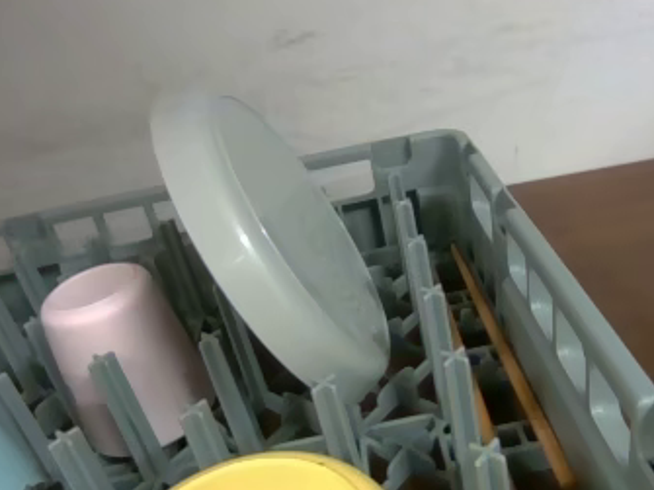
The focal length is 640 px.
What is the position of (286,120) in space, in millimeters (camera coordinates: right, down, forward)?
(-35, -113, 595)

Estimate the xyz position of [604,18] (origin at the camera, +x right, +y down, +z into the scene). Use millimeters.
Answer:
(243, -198, 544)

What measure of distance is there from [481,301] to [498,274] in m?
0.035

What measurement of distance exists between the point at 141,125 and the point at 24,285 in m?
0.188

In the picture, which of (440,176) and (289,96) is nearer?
(440,176)

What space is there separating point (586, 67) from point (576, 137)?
0.065m

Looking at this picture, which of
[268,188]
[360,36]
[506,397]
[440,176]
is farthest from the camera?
[360,36]

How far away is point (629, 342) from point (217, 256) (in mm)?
258

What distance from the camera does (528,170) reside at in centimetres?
60.7

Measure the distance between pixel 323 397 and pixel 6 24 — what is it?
487mm

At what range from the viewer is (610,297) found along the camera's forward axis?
0.410 metres

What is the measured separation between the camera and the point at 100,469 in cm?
26.7

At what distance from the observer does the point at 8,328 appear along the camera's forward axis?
1.588 feet

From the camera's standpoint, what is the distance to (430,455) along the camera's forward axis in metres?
0.302

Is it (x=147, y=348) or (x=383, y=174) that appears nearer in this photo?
(x=147, y=348)

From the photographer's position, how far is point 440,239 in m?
0.485

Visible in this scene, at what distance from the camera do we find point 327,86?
22.89 inches

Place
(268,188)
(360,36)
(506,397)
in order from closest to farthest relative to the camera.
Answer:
(268,188) → (506,397) → (360,36)

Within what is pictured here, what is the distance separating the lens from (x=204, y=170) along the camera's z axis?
25.5 cm

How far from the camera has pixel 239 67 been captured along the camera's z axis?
577mm

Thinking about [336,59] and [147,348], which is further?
[336,59]

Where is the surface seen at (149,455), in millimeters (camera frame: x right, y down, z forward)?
(-89, 107, 323)

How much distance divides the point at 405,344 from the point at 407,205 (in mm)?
85
